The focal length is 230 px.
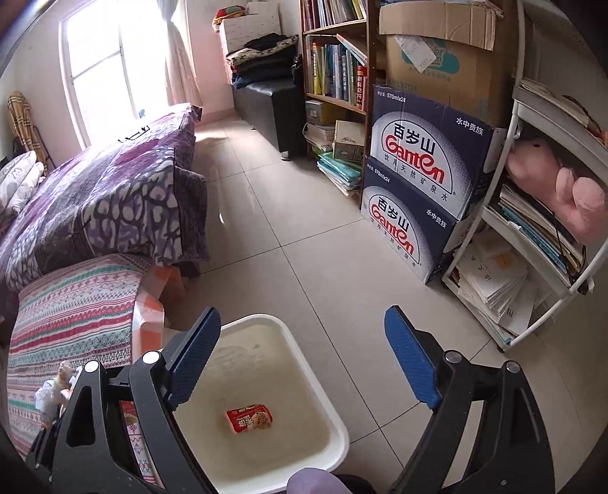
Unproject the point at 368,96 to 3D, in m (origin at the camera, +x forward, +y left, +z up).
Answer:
(0.559, -0.188, 0.442)

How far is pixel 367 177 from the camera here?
0.717 metres

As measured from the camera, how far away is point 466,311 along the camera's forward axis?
0.541 metres

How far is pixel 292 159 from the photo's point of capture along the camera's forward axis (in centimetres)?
119.3

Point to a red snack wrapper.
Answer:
(249,418)

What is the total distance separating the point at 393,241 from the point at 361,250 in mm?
111

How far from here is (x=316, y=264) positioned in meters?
0.703

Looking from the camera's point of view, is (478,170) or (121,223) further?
(121,223)

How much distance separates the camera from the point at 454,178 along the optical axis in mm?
420

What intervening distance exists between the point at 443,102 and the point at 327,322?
598mm

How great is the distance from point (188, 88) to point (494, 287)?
259.1 centimetres

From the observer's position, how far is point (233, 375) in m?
0.375

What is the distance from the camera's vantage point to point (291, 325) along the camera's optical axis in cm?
57.0

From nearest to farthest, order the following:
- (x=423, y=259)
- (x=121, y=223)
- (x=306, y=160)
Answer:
(x=121, y=223) < (x=423, y=259) < (x=306, y=160)

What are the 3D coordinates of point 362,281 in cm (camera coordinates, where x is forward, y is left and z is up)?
(65.1, -16.6, -9.3)

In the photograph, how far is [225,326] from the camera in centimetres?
29.0

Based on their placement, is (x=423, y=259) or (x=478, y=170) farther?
(x=423, y=259)

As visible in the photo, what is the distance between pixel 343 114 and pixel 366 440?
1150 millimetres
